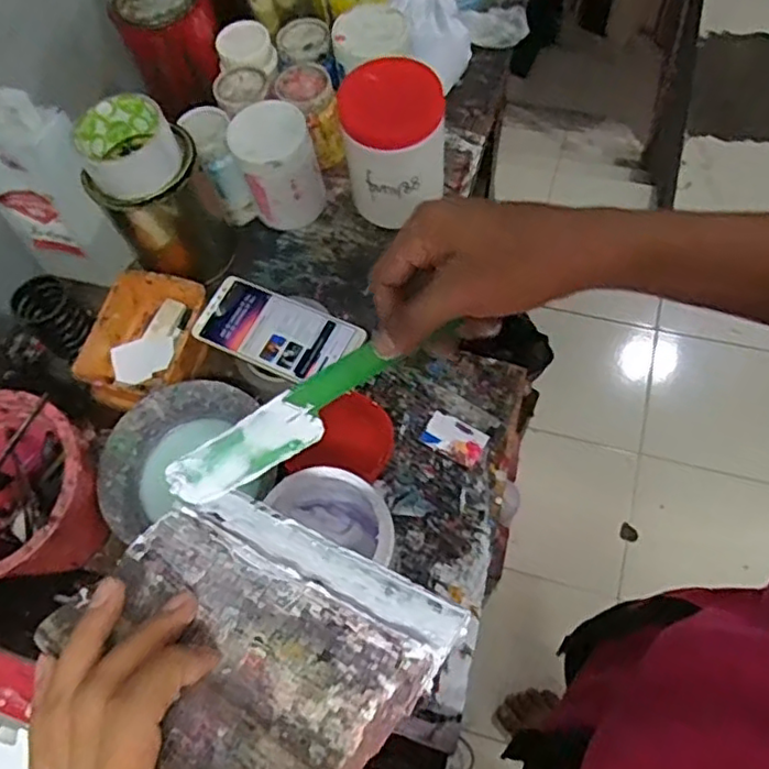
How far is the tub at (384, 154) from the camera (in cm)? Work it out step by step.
Edges: (373, 59), (401, 227)
Real span ≈ 17.5 cm
Span in the image = √((401 - 373)² + (227 - 59)²) = 170 px
Focal length ≈ 680 px
Depth = focal length · real span / span in the image = 680 · 17.5 / 170 = 70.0 cm
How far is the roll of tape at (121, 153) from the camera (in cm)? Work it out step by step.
Edges: (75, 147), (180, 147)
Real span ≈ 9.6 cm
Span in the image = 180 - 75 = 105 px
Depth = focal length · real span / span in the image = 680 · 9.6 / 105 = 62.2 cm
